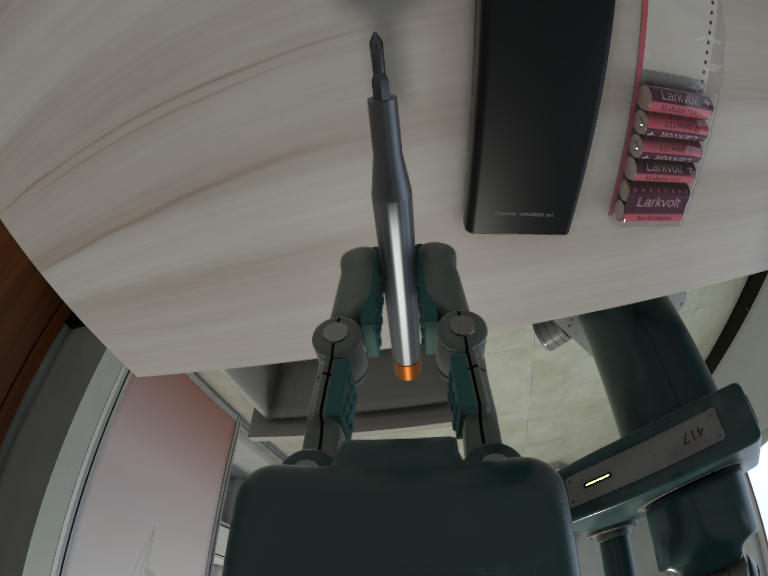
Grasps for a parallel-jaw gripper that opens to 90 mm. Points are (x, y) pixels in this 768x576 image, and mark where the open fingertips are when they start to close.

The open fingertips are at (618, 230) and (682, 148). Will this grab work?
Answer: No

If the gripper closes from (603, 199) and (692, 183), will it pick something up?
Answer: Yes

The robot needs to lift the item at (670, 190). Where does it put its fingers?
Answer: [[604, 155], [705, 159]]

